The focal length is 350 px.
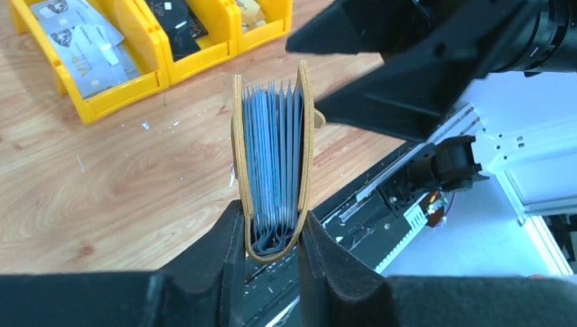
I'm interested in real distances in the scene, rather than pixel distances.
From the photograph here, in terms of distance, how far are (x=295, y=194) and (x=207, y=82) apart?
44.4 centimetres

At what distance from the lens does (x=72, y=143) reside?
1.367 ft

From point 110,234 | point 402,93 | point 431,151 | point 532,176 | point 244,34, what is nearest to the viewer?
point 402,93

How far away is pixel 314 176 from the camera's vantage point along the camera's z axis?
0.585 m

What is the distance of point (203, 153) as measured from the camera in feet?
1.635

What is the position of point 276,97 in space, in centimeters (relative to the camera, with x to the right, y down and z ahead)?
(-0.5, -2.5, 13.4)

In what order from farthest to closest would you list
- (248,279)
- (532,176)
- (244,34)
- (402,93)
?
(532,176) > (244,34) > (248,279) > (402,93)

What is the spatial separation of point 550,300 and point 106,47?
504 millimetres

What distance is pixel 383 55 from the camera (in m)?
0.278

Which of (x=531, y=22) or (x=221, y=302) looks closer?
(x=221, y=302)

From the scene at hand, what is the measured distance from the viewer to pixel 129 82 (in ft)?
1.395

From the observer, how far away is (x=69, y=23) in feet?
1.389

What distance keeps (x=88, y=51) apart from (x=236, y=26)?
0.198 m

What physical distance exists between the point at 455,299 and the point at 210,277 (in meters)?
0.050

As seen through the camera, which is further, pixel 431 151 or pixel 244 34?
pixel 431 151

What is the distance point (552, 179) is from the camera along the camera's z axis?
80.4cm

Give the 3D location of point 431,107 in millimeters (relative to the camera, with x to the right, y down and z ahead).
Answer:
(84, -33, 211)

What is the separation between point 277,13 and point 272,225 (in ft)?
1.753

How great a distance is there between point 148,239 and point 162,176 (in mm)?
84

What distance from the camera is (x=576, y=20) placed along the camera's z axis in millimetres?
218

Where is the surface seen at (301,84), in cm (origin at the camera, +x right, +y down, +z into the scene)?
(0.5, -2.9, 13.1)

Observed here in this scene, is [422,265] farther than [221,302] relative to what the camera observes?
Yes

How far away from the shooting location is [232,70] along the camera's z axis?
0.556 meters
